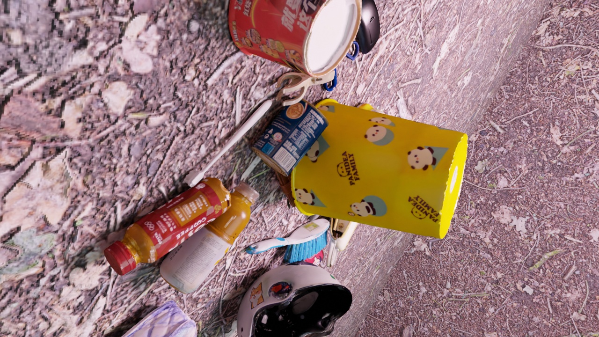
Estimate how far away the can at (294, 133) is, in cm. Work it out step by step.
Edge pixels: (313, 105), (266, 164)
Actual span across the line of sight ≈ 12.1 cm
Apparent span = √((313 − 266)² + (164 − 105)²) = 75 px
Focal length ≈ 430 px
Distance = focal length × actual span ÷ apparent span = 430 × 12.1 ÷ 75 = 69.4 cm
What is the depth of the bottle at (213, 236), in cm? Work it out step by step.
Edge pixels: (251, 188), (170, 286)
Actual span across the line of sight ≈ 19.8 cm
Apparent span = √((251 − 170)² + (286 − 188)²) = 127 px
Distance = focal length × actual span ÷ apparent span = 430 × 19.8 ÷ 127 = 67.0 cm
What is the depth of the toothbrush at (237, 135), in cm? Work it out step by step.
Edge pixels: (187, 184), (271, 99)
Actual span across the line of sight ≈ 17.3 cm
Apparent span = √((271 − 187)² + (184 − 99)²) = 120 px
Distance = focal length × actual span ÷ apparent span = 430 × 17.3 ÷ 120 = 62.0 cm
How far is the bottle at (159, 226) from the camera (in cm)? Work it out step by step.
Edge pixels: (110, 266), (226, 188)
Actual span across the line of sight ≈ 18.8 cm
Apparent span = √((226 − 110)² + (266 − 188)²) = 140 px
Distance = focal length × actual span ÷ apparent span = 430 × 18.8 ÷ 140 = 57.7 cm
